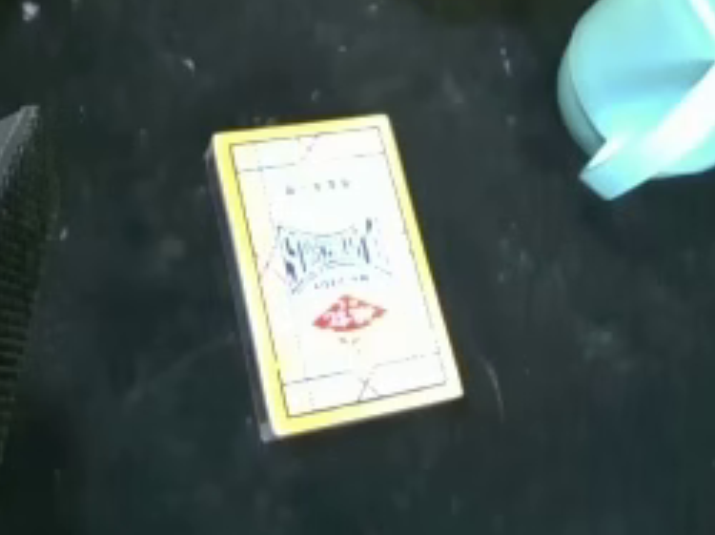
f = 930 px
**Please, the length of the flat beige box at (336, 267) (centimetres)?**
Estimated 9.6 centimetres.

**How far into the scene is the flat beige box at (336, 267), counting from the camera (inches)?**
11.5 inches.

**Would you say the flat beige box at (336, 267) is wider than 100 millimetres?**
No.

